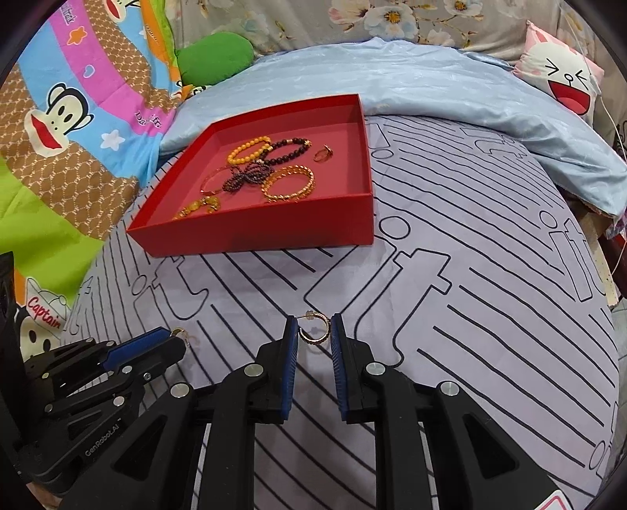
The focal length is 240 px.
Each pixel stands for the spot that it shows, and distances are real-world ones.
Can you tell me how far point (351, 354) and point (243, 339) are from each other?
0.324 feet

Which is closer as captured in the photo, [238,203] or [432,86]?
[238,203]

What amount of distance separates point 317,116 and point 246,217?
237 mm

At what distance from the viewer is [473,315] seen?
0.443 ft

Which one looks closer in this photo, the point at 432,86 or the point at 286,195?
the point at 286,195

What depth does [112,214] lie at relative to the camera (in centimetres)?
32.6

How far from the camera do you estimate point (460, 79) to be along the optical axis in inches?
13.75

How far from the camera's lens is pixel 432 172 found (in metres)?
0.219

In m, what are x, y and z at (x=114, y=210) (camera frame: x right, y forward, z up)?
(-0.372, 0.329, 0.100)

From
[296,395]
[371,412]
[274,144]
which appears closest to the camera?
[371,412]

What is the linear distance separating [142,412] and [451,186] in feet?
1.141

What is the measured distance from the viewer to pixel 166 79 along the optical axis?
0.507 m

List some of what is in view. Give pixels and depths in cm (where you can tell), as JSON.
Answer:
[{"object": "cartoon blanket", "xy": [78, 118]}, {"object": "green cushion", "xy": [216, 55]}, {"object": "red tray", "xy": [274, 235], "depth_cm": 18.3}]

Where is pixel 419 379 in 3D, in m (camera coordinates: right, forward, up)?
(0.062, 0.123, -0.068)

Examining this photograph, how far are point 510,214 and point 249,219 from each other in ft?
0.761

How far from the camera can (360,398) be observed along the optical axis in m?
0.069

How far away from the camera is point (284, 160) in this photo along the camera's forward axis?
27.8cm

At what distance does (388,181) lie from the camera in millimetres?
223
